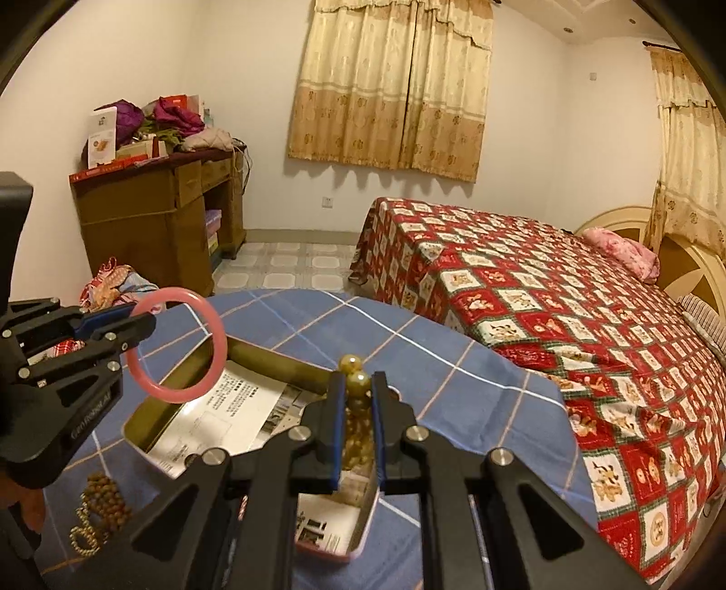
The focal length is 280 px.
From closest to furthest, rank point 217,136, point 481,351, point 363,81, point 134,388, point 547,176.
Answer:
1. point 134,388
2. point 481,351
3. point 217,136
4. point 363,81
5. point 547,176

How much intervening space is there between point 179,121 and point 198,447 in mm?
1516

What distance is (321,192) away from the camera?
202.1cm

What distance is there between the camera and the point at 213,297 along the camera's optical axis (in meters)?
0.375

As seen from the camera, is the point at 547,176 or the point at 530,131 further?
the point at 547,176

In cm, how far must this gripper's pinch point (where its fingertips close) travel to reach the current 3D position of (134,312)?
15.5

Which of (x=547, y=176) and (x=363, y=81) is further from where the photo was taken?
(x=547, y=176)

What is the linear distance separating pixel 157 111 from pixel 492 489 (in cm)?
168.2

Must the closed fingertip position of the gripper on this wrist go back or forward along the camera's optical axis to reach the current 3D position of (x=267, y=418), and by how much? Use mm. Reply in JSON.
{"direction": "forward", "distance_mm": 109}

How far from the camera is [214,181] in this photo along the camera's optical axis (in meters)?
1.293

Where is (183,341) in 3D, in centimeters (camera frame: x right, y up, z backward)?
(-21.1, -4.0, -29.6)

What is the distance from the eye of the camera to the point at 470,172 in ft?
6.416

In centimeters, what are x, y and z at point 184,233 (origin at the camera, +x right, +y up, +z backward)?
(-72.1, 32.3, -98.8)

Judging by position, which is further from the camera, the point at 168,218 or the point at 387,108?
the point at 387,108

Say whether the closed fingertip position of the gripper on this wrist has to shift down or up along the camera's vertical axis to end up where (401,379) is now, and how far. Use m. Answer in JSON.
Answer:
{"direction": "down", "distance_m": 0.041}

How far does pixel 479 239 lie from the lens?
85.4 cm

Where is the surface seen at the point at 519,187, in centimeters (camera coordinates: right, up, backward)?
(153.6, 113.9, -208.1)

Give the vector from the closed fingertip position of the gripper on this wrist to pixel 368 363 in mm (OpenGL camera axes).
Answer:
(15, -25, -188)

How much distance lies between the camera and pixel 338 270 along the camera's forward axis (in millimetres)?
1865

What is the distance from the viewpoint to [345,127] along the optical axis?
167.7 centimetres

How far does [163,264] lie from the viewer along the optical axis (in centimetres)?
96.3

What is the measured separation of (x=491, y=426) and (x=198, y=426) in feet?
0.950

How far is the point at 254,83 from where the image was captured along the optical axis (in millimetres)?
1427

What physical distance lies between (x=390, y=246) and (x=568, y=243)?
3.661ft

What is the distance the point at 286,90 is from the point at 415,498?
2.254 meters

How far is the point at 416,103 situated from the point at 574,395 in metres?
2.127

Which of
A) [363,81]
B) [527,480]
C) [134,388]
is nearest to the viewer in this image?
[527,480]
